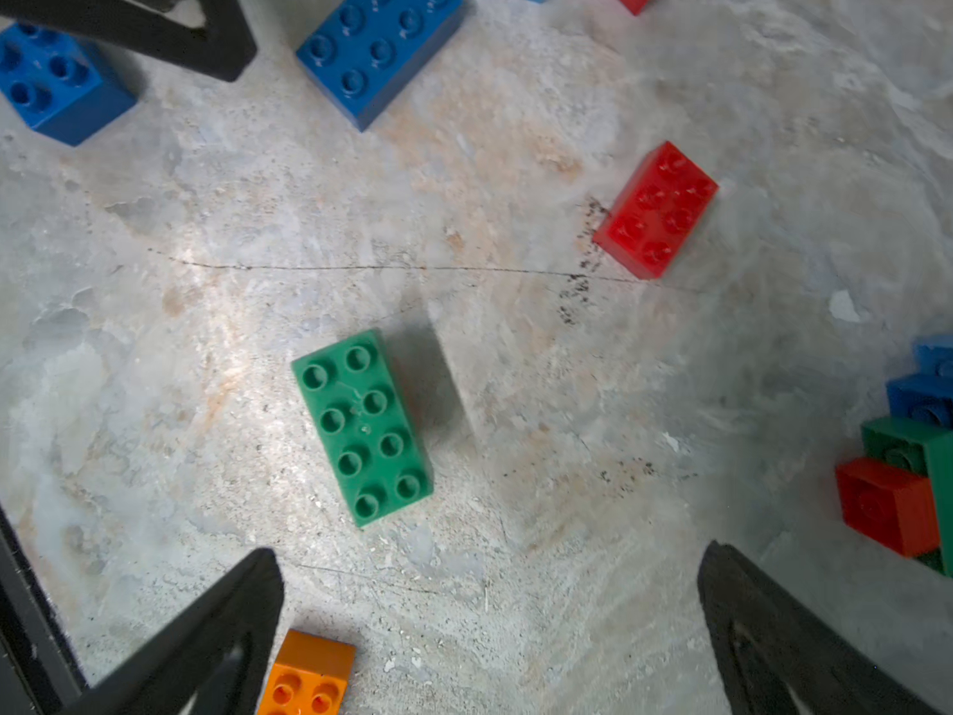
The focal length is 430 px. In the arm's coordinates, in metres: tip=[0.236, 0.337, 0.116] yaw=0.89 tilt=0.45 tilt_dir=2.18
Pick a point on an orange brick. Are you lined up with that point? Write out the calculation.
Orange brick: pixel (313, 662)
Spot straight below the gripper: (449, 434)
Offset right in the image ≈ -0.059 m
Offset up in the image ≈ -0.088 m
Image right, in the arm's axes = (cos(yaw), sin(yaw)) = (cos(0.89), sin(0.89)) = (0.629, 0.777)
Image up, in the arm's axes = (-sin(yaw), cos(yaw)) = (-0.777, 0.629)
Move = offset right · image right + offset up · image up = -0.059 · (0.629, 0.777) + (-0.088) · (-0.777, 0.629) = (0.031, -0.101) m
Goal = tip + move = (0.236, 0.337) + (0.031, -0.101) = (0.267, 0.236) m
Distance to move = √(0.031² + (-0.101)²) = 0.106 m
Lined up (within 0.02 m)? 0.106 ≥ 0.02, so no
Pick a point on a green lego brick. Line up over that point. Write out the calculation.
Green lego brick: pixel (344, 375)
Spot straight below the gripper: (449, 434)
Offset right in the image ≈ -0.041 m
Offset up in the image ≈ 0.032 m
Image right, in the arm's axes = (cos(yaw), sin(yaw)) = (cos(0.89), sin(0.89)) = (0.629, 0.777)
Image up, in the arm's axes = (-sin(yaw), cos(yaw)) = (-0.777, 0.629)
Move = offset right · image right + offset up · image up = -0.041 · (0.629, 0.777) + 0.032 · (-0.777, 0.629) = (-0.051, -0.012) m
Goal = tip + move = (0.236, 0.337) + (-0.051, -0.012) = (0.185, 0.325) m
Distance to move = √((-0.051)² + (-0.012)²) = 0.052 m
Lined up already (within 0.02 m)? 0.052 ≥ 0.02, so no
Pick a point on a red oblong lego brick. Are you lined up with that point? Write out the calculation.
Red oblong lego brick: pixel (669, 191)
Spot straight below the gripper: (449, 434)
Offset right in the image ≈ 0.095 m
Offset up in the image ≈ 0.104 m
Image right, in the arm's axes = (cos(yaw), sin(yaw)) = (cos(0.89), sin(0.89)) = (0.629, 0.777)
Image up, in the arm's axes = (-sin(yaw), cos(yaw)) = (-0.777, 0.629)
Move = offset right · image right + offset up · image up = 0.095 · (0.629, 0.777) + 0.104 · (-0.777, 0.629) = (-0.021, 0.139) m
Goal = tip + move = (0.236, 0.337) + (-0.021, 0.139) = (0.215, 0.476) m
Distance to move = √((-0.021)² + 0.139²) = 0.141 m
Lined up (within 0.02 m)? 0.141 ≥ 0.02, so no
